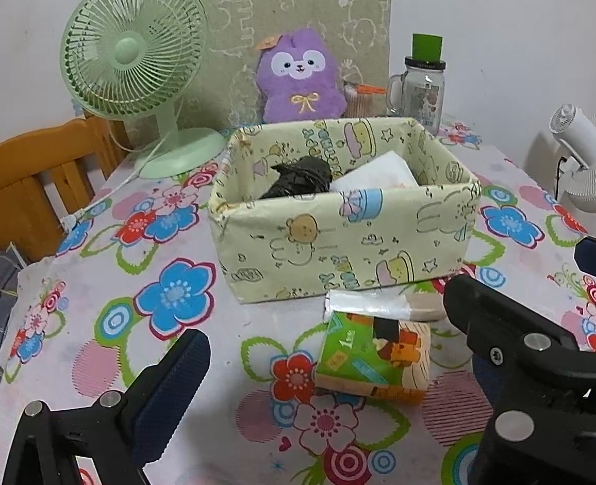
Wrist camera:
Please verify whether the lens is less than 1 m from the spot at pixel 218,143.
Yes.
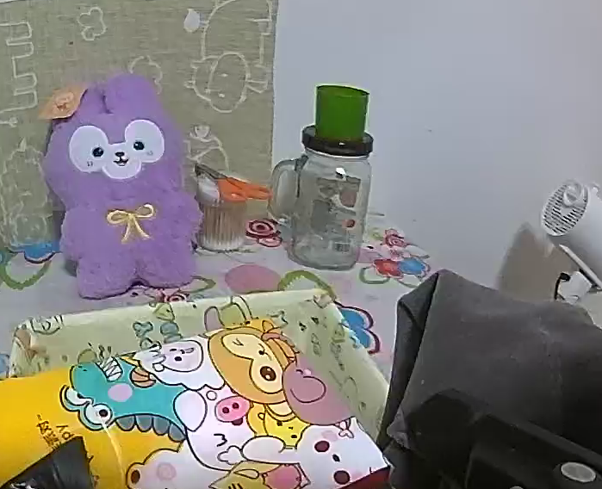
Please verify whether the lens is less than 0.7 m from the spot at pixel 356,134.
Yes.
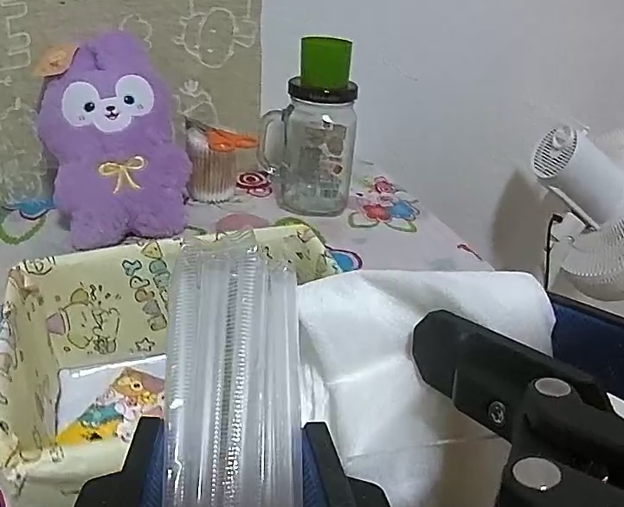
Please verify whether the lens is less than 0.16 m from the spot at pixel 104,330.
No.
